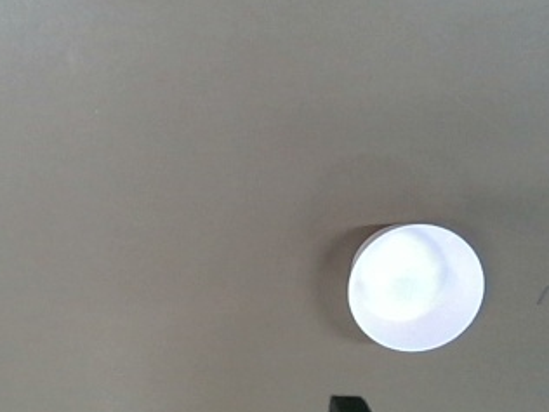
camera-to-point column 306, row 26 distance: 603 millimeters
point column 13, row 249 depth value: 622 millimeters
point column 315, row 169 → point column 155, row 228 length: 159 millimeters
depth at point column 129, row 193: 622 millimeters
point column 478, row 141 distance to camera: 645 millimeters
point-to-point distance point column 306, row 26–point column 13, row 249: 345 millimeters
depth at point column 315, row 169: 635 millimeters
